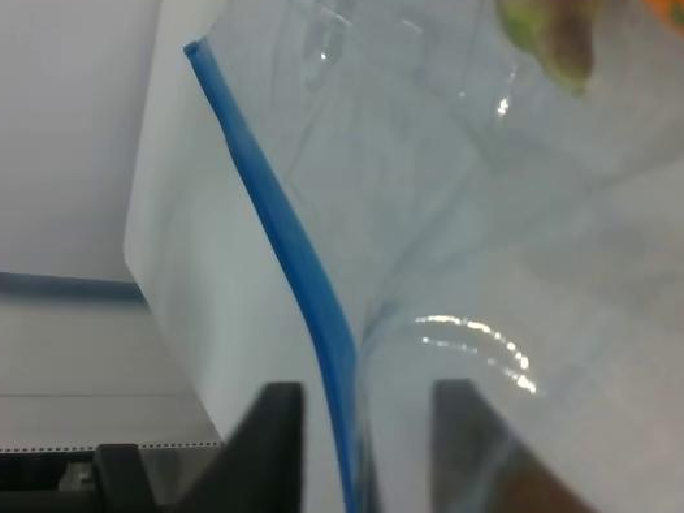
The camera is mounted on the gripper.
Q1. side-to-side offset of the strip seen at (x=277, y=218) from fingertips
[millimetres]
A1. 39 mm to the left.

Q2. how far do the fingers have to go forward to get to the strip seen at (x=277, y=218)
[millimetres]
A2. 324 mm.

